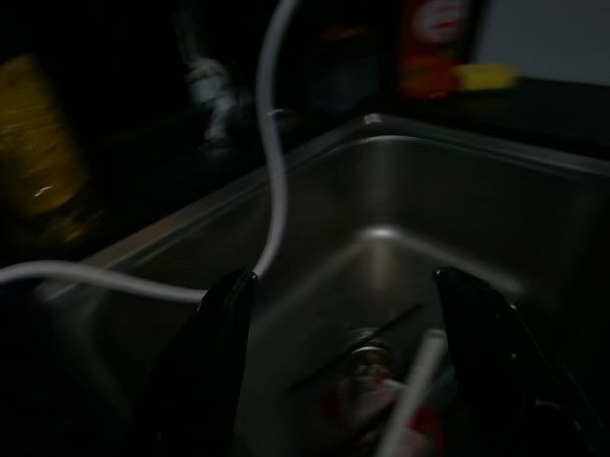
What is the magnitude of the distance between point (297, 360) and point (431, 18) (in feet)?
1.636

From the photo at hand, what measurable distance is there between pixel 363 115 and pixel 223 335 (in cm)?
56.5

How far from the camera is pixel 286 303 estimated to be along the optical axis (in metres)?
0.554

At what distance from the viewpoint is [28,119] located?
331mm

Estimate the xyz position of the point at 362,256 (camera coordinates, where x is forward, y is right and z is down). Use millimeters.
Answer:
(626, 89, 47)

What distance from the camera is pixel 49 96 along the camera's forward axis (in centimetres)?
34.1

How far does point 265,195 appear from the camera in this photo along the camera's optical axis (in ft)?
1.605

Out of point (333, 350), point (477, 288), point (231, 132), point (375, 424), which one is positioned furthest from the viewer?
point (333, 350)

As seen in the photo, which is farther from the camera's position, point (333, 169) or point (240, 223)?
point (333, 169)

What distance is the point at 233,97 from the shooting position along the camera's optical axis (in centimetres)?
43.5

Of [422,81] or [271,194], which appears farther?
[422,81]

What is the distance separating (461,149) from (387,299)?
23.9 cm

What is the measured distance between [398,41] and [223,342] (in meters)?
0.593

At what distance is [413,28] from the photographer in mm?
540

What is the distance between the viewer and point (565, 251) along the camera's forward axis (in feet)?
1.569

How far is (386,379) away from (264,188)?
0.264 m

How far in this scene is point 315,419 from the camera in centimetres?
40.7

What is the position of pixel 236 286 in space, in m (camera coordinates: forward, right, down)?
(0.095, -0.017, 0.014)

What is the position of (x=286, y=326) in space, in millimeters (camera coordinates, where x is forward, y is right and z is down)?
(537, -30, 137)

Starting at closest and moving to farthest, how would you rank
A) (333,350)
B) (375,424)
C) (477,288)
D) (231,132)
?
(477,288)
(375,424)
(231,132)
(333,350)

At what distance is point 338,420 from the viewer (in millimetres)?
411

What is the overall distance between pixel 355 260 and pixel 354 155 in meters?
0.166

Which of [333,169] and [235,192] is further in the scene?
[333,169]
